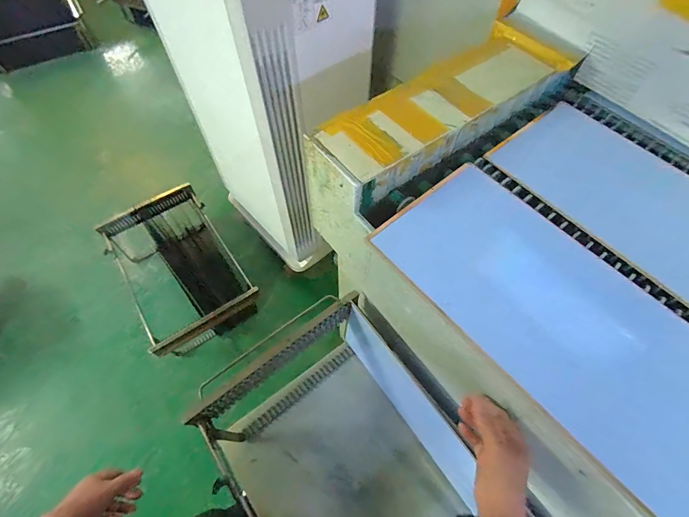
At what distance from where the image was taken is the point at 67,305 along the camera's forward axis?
5.300 feet

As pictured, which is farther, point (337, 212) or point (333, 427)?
point (333, 427)

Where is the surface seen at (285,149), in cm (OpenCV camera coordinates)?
(-16.9, -31.4, 100.4)

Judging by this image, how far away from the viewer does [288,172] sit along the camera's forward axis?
3.518 feet

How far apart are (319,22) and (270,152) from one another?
35.1 cm

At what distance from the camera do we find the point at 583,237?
570 mm

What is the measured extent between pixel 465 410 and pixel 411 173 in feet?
1.325

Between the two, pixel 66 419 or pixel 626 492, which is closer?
pixel 626 492

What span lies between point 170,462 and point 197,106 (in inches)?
56.02

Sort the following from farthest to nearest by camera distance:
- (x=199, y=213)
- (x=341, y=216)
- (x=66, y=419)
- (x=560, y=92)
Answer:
(x=199, y=213) → (x=66, y=419) → (x=560, y=92) → (x=341, y=216)

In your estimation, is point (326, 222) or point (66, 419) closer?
point (326, 222)

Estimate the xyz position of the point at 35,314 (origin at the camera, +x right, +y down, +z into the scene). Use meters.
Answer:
(-1.407, 0.253, 1.586)

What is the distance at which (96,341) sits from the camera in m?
1.508

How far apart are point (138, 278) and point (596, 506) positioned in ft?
5.842

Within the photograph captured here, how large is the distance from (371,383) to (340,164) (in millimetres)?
594

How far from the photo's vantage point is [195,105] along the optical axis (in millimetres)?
1475

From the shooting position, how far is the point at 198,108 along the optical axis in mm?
1481

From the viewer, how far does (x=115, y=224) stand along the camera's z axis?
1.526 m

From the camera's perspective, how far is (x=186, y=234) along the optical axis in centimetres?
174.4

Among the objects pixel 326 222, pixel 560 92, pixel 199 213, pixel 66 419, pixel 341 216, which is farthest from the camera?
pixel 199 213

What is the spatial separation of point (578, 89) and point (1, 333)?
2288 millimetres

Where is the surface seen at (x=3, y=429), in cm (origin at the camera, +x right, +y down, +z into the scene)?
(-132.9, 66.5, 136.0)

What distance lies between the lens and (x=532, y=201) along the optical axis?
0.623 m
